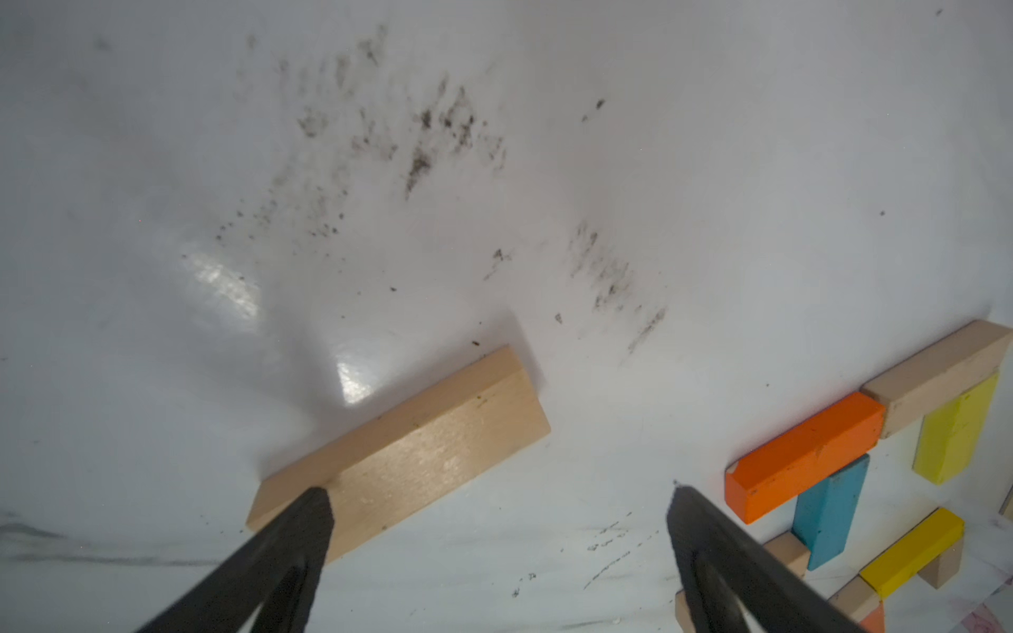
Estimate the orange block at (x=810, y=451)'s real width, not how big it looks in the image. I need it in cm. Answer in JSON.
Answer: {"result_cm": 3.0}
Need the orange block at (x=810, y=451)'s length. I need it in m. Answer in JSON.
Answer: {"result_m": 0.092}
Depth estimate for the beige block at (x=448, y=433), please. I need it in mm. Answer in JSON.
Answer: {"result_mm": 108}
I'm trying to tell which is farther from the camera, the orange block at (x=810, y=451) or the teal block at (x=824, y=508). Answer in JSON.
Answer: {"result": "teal block"}
